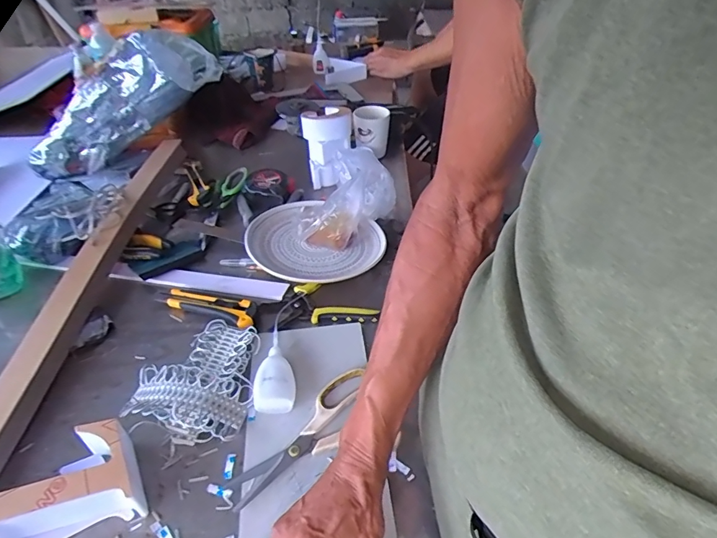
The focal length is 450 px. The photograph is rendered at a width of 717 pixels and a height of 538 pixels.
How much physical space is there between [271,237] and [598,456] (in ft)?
1.885

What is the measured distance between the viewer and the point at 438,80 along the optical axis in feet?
4.936

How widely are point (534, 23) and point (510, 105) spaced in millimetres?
64

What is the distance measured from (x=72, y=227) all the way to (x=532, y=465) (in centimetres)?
71.4

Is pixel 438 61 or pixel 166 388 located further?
pixel 438 61

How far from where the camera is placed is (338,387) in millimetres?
507

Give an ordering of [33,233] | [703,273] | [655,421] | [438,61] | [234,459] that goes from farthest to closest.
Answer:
[438,61]
[33,233]
[234,459]
[655,421]
[703,273]

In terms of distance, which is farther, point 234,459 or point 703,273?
point 234,459

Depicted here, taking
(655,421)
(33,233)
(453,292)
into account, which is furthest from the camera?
(33,233)

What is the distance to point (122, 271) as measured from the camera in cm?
67.0

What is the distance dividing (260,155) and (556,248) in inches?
33.57

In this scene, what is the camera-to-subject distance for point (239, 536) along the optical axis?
39.7 centimetres

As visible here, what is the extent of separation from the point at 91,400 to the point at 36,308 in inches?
8.25

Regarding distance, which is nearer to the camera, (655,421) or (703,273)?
(703,273)

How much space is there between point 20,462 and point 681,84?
23.94 inches

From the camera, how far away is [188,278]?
25.79 inches

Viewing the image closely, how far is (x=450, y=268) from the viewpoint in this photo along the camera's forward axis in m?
0.398

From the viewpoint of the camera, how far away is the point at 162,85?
84.5 centimetres

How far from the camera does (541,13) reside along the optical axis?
22.4 cm

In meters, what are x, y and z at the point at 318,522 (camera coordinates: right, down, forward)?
(-0.029, 0.185, 0.329)

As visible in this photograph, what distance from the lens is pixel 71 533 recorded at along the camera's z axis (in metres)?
0.405

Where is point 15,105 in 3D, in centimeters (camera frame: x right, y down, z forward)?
(-81.2, -38.7, 106.5)

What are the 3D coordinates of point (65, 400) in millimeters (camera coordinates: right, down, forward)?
(-334, 150, 513)
